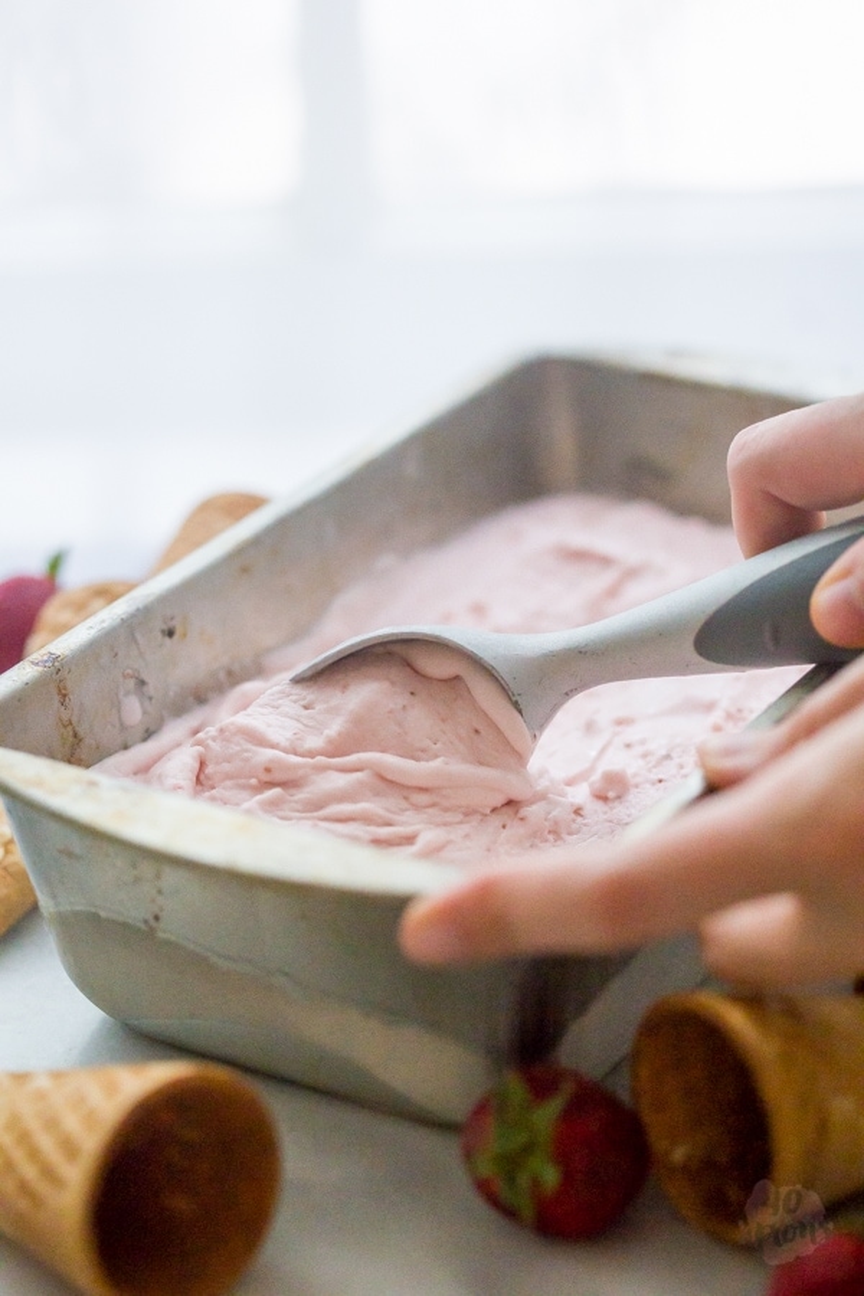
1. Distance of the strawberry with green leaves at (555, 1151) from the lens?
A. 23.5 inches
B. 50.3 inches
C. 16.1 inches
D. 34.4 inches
C.
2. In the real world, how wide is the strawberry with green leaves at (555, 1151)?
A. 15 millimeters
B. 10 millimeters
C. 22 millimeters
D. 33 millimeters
D.
